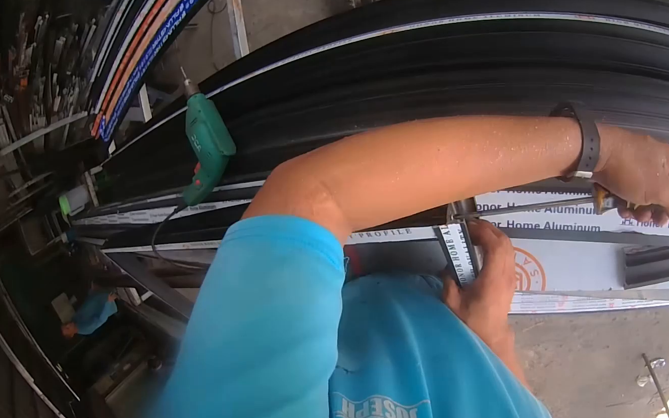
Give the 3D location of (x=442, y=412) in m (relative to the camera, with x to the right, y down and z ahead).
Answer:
(0.077, 0.151, 0.185)

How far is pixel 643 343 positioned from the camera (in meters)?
0.871

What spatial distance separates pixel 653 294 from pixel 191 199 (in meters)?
0.968

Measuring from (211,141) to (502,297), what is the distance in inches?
21.65

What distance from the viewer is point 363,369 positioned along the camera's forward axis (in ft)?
0.770

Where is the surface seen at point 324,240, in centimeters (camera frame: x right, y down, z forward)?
(-0.6, 2.0, 19.5)

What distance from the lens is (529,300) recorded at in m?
1.148

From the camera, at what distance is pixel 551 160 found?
0.183 metres

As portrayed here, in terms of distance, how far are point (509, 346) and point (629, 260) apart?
0.838ft

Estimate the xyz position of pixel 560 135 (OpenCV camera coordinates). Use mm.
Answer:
(155, -58, 173)

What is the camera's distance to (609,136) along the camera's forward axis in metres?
0.159

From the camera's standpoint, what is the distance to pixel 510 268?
305 millimetres

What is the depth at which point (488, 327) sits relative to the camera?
0.319 meters

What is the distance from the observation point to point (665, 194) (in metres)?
0.134

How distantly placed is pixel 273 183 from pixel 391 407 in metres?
0.179

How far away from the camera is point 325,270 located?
0.611ft

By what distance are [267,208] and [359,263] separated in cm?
45.9
